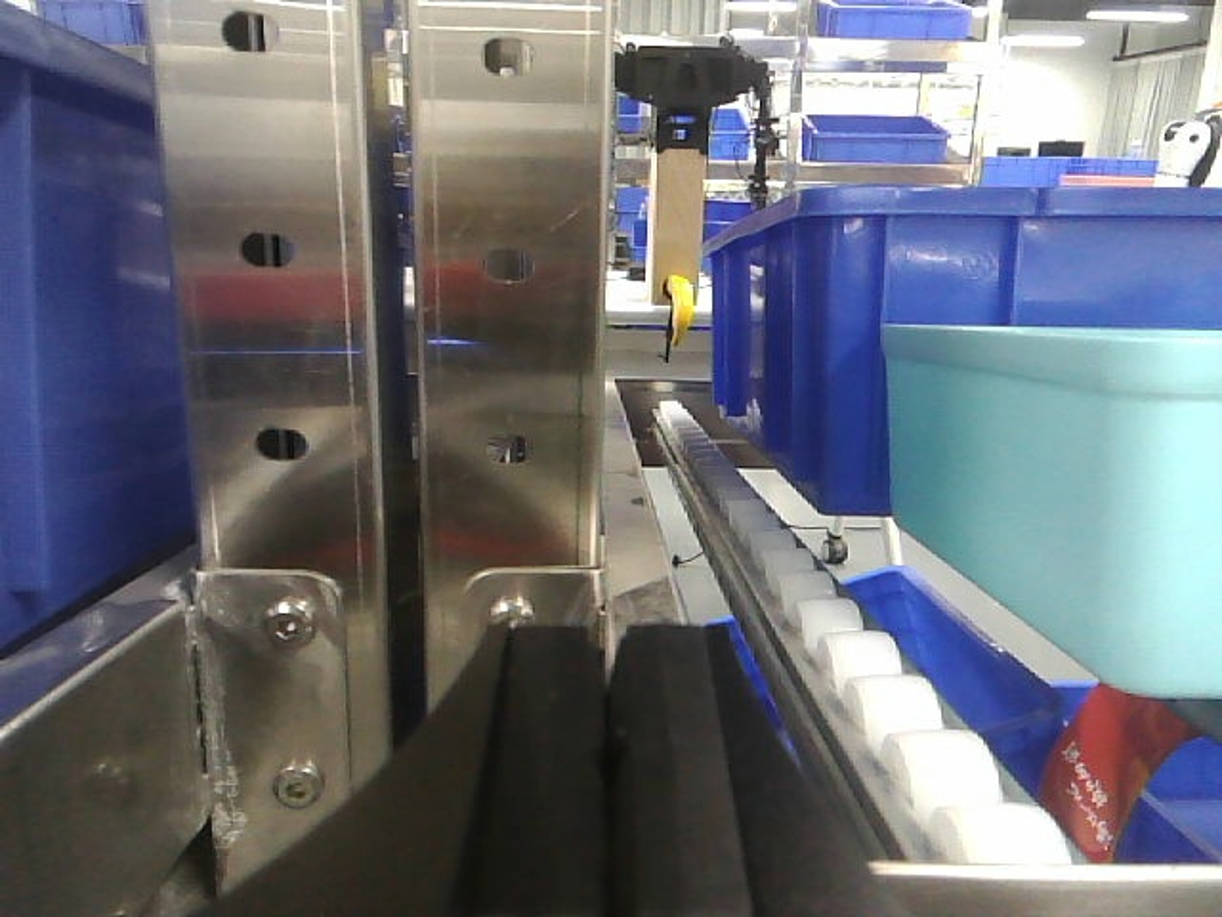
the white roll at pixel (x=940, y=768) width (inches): 1.1
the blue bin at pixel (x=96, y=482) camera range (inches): 10.5
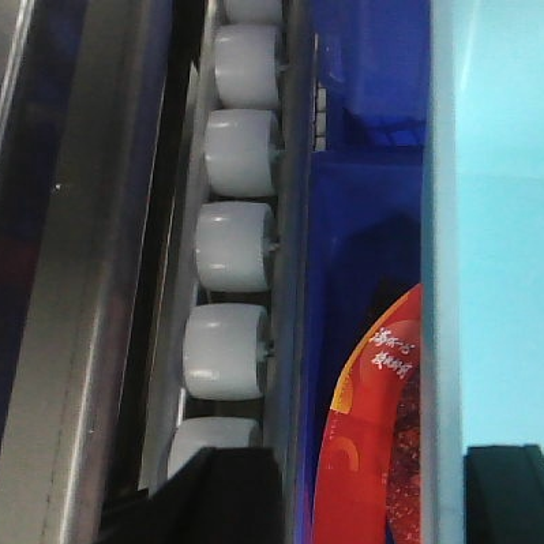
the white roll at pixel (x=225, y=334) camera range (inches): 9.7
